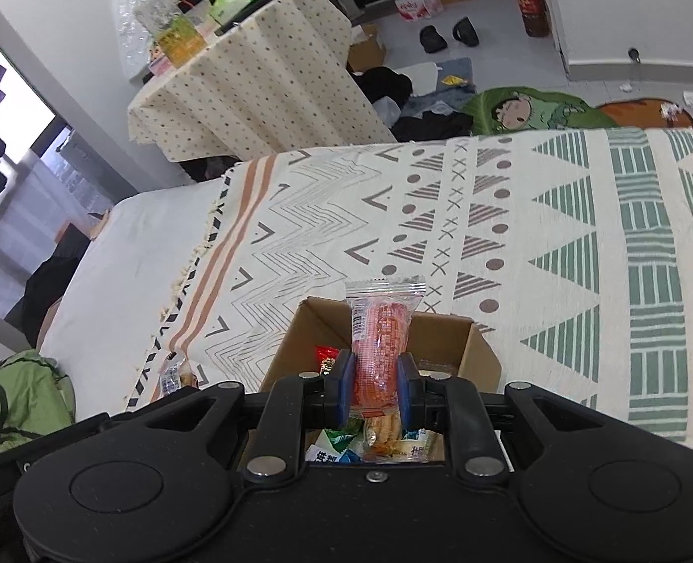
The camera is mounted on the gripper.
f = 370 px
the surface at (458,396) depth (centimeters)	8.5
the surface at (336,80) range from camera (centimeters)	73.3
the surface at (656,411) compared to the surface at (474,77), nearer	surface at (656,411)
